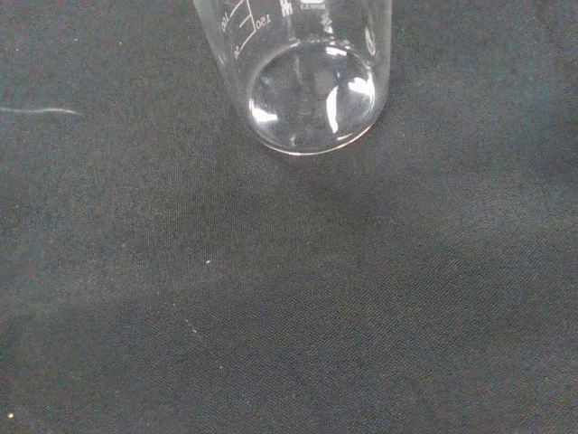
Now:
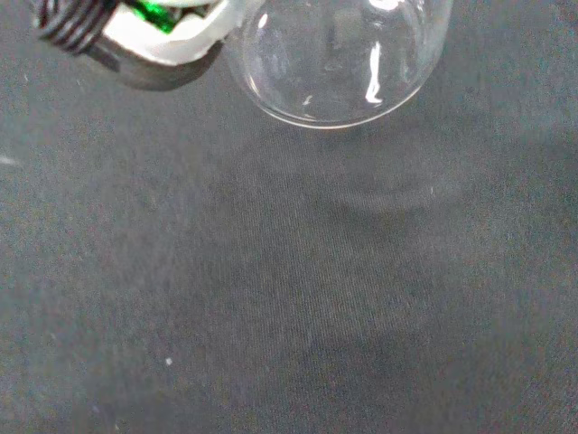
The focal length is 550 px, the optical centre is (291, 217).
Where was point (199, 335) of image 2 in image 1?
[228, 243]
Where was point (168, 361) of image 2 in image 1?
[207, 261]
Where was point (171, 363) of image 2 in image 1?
[209, 262]
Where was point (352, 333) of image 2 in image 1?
[339, 241]
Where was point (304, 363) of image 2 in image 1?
[304, 262]
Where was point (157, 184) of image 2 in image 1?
[191, 131]
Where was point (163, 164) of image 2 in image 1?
[194, 114]
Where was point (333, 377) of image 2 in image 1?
[324, 271]
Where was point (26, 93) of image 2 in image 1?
[78, 54]
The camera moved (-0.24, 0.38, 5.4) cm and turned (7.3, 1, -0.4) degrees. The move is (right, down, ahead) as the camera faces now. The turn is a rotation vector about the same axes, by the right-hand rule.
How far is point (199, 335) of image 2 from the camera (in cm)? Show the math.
Match in image 1: (228, 243)
Lens distortion: small
With the camera's turn undone = (228, 243) rotated by (-7.3, -1, 0.4) degrees = (217, 314)
Parallax in y = 314 - 335 = -21 px
Pixels from centre = 314 - 217 = 97 px
Depth = (focal length · move down - pixels from centre · move ahead) / parallax = (550 · 0.38 - 97 · 5.4) / (-21) = (209 - 523.8) / (-21) = -314.8 / (-21) = 15.0 cm
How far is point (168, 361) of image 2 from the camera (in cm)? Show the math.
Match in image 1: (207, 261)
Lens distortion: small
With the camera's turn undone = (207, 261) rotated by (-7.3, -1, 0.4) degrees = (195, 332)
Parallax in y = 332 - 361 = -29 px
Pixels from centre = 332 - 217 = 115 px
Depth = (focal length · move down - pixels from centre · move ahead) / parallax = (550 · 0.38 - 115 · 5.4) / (-29) = (209 - 621) / (-29) = -412 / (-29) = 14.2 cm
